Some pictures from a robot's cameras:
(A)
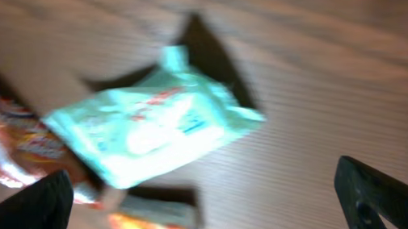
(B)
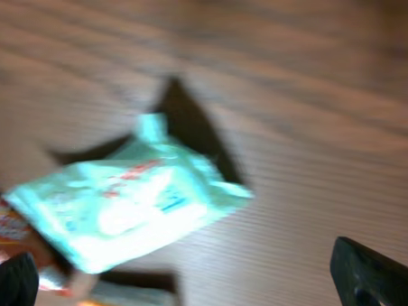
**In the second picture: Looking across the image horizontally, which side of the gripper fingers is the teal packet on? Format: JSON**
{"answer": "left"}

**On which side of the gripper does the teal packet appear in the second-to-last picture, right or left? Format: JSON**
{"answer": "left"}

